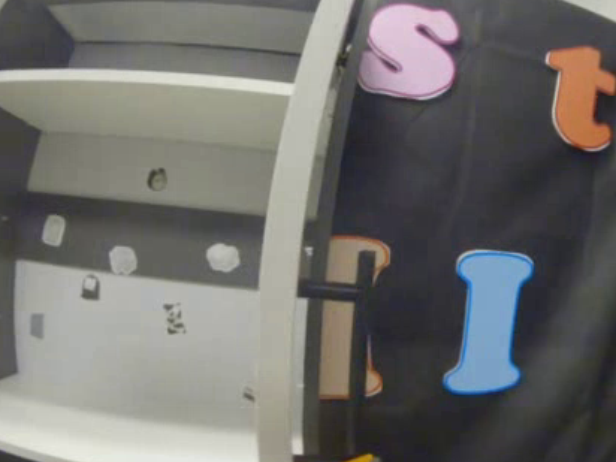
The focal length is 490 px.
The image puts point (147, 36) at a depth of 26 inches.
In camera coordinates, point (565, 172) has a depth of 32 inches.
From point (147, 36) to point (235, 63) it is 6 inches.
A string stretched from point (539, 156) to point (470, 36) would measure 12 inches.
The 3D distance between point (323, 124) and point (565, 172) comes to 24 inches.
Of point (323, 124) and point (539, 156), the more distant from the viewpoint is point (539, 156).
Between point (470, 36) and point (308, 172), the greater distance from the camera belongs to point (470, 36).
